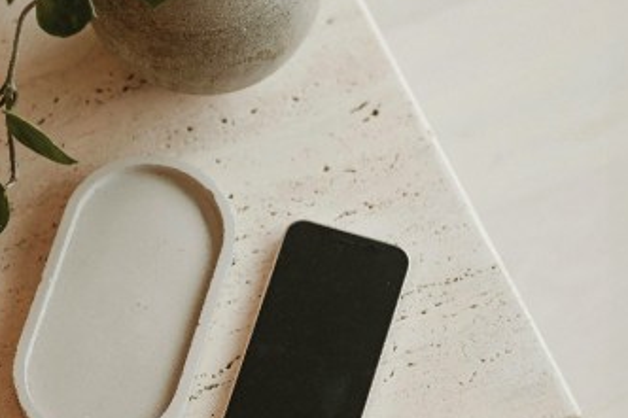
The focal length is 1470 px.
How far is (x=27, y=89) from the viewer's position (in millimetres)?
997

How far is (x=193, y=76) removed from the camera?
923 millimetres

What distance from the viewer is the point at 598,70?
134cm

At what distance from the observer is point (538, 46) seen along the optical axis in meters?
1.34

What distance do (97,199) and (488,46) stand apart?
20.2 inches

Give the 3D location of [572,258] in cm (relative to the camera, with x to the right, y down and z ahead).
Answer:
(22, 4, 127)

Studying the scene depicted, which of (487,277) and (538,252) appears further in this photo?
(538,252)

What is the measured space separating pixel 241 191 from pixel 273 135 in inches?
1.9

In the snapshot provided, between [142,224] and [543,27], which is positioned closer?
[142,224]

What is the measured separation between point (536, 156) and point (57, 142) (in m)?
0.49

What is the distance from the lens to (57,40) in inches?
40.0

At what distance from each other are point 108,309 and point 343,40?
0.25m

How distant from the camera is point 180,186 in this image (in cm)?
96

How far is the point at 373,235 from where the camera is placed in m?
0.94

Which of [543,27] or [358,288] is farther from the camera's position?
[543,27]

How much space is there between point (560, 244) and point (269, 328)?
0.44 metres

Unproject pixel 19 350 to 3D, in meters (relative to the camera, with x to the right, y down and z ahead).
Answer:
(-0.18, 0.09, 0.89)

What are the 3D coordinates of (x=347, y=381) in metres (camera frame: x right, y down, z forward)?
(0.02, 0.10, 0.89)

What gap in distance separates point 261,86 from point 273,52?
76 millimetres

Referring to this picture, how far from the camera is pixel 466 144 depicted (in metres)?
1.30

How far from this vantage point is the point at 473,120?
132cm
